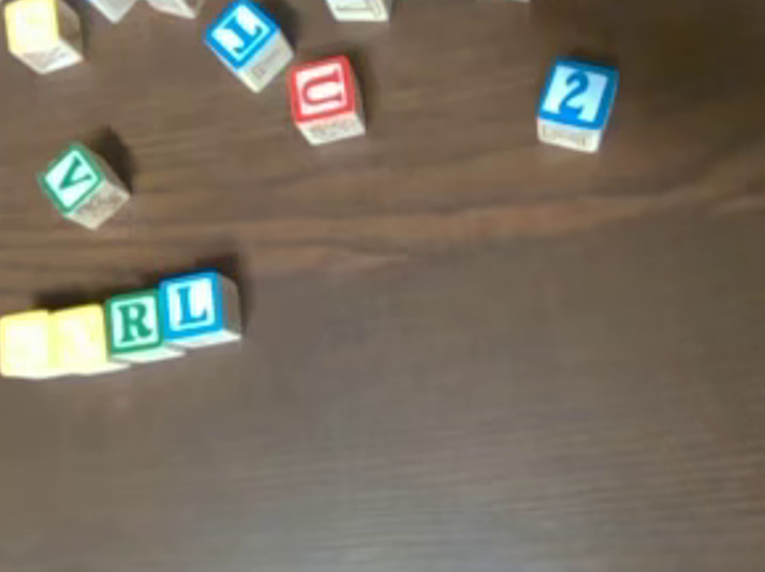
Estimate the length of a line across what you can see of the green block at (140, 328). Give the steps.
True size ≈ 3.4 cm
Edge pixels: (136, 292), (145, 360)
Apparent size = sqrt((145 - 136)^2 + (360 - 292)^2) = 69 px
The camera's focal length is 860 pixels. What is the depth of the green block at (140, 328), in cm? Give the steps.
Depth = focal length * true size / apparent size = 860 * 3.4 / 69 = 42.4 cm
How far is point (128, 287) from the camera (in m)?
0.46
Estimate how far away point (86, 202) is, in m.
0.44
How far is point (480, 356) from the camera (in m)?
0.41
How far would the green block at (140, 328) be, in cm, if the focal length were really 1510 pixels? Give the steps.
Depth = focal length * true size / apparent size = 1510 * 3.4 / 69 = 74.4 cm
